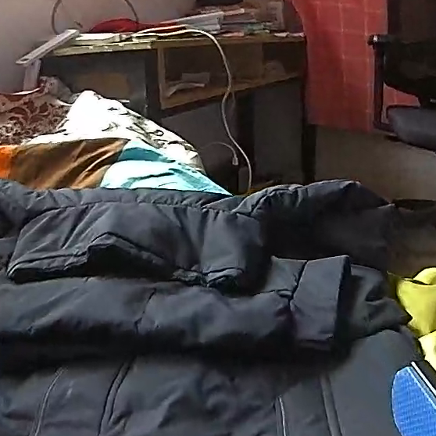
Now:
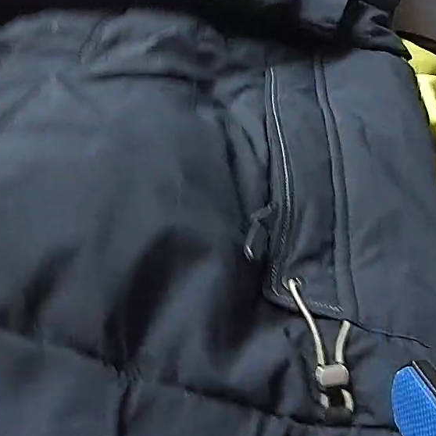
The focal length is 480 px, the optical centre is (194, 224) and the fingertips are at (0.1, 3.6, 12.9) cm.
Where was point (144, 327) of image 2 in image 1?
out of view
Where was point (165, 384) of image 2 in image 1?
out of view
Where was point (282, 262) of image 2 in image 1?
out of view
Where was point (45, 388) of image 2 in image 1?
out of view
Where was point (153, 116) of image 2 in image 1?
out of view
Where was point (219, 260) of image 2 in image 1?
out of view
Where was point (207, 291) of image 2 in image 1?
out of view
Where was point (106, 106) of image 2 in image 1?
out of view
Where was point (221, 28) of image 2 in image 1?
[225, 367]
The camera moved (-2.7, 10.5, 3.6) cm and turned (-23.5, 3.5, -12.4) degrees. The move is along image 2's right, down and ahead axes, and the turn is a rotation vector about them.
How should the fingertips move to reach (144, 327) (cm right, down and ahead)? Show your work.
Match in image 1: out of view, so can't triangulate
Depth ≈ 17.7 cm
Right of the camera = (x - centre x) · depth / focal length = (144 - 194) · 17.7 / 480 = -1.8 cm
Down from the camera = (y - centre y) · depth / focal length = (327 - 224) · 17.7 / 480 = 3.8 cm
From the fingertips = (right, down, depth) - fingertips = (-1.8, 3.8, 17.7) - (0.1, 3.6, 12.9) = (-1.9, 0.2, 4.8) cm
Would closing now pinch that exact spot? no
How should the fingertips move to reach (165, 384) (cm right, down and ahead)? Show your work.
Match in image 1: out of view, so can't triangulate
Depth ≈ 17.1 cm
Right of the camera ≈ -1.1 cm
Down from the camera ≈ 5.9 cm
From the fingertips = (right, down, depth) - fingertips = (-1.1, 5.9, 17.1) - (0.1, 3.6, 12.9) = (-1.2, 2.3, 4.2) cm
Would closing now pinch that exact spot? no
